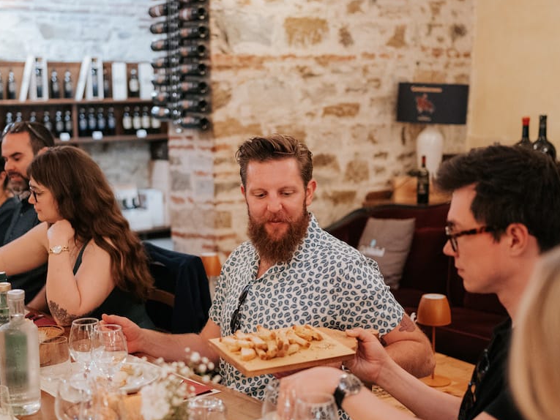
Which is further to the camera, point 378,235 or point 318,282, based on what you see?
point 378,235

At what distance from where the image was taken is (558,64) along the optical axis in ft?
20.0

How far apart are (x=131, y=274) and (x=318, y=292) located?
84 centimetres

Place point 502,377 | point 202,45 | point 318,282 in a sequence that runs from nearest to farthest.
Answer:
point 502,377 → point 318,282 → point 202,45

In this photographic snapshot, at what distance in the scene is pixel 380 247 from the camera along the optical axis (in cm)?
556

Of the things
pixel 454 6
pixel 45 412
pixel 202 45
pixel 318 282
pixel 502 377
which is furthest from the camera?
pixel 454 6

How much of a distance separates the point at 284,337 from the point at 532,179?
744 mm

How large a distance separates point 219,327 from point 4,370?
2.82 ft

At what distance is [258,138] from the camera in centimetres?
260

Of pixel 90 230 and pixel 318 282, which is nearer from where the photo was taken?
pixel 318 282

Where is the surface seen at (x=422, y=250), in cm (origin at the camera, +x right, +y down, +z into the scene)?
(95, 27, 552)

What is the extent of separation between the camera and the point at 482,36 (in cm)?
670

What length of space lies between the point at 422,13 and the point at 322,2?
0.97 meters

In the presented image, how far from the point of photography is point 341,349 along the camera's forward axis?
6.66ft

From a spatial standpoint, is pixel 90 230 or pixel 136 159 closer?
pixel 90 230

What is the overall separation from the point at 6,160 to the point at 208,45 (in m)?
1.83

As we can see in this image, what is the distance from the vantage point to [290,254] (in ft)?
8.32

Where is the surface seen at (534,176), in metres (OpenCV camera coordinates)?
(0.52, -0.07, 1.67)

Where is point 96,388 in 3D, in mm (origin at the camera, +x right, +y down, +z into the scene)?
(-376, 368, 1649)

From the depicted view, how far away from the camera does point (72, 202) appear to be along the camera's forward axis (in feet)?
9.95

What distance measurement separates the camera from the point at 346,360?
81.4 inches

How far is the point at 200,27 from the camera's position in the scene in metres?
5.36

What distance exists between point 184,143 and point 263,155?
127 inches
